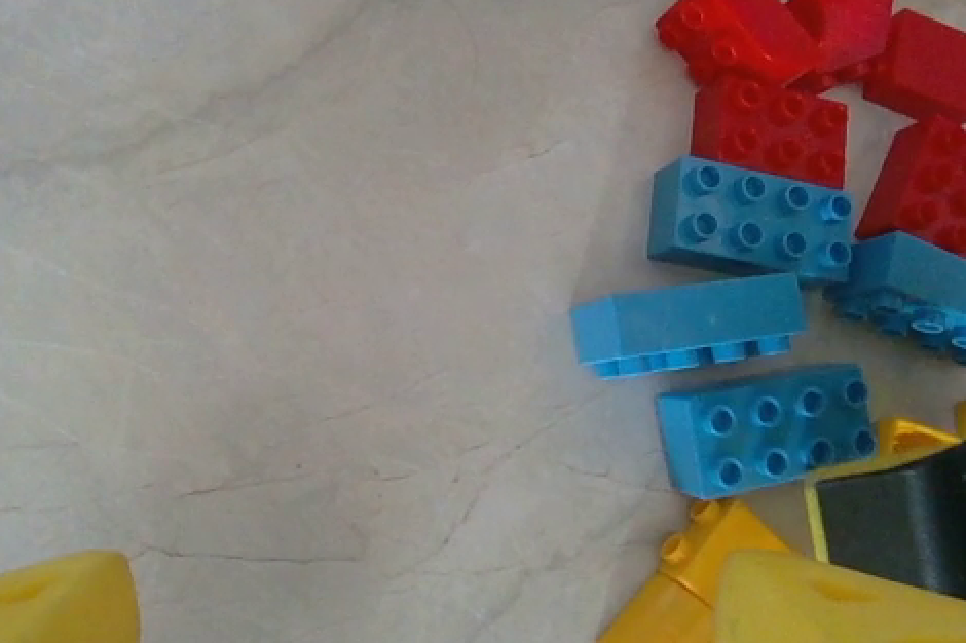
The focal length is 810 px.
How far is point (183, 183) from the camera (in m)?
0.249
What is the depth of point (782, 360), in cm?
27.8
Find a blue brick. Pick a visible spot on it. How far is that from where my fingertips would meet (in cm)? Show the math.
Where the fingertips would meet: at (426, 593), depth ≈ 9.3 cm
Blue brick: at (749, 434), depth ≈ 24.7 cm
Ahead = object depth − fingertip depth = 24.7 − 9.3 = 15.4 cm
Right of the fingertips ≈ 10.1 cm
Down from the fingertips ≈ 1.0 cm
Straight-line distance = √(ahead² + right² + down²) = √(15.4² + 10.1² + 1.0²) = 18.4 cm
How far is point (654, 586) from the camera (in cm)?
25.2
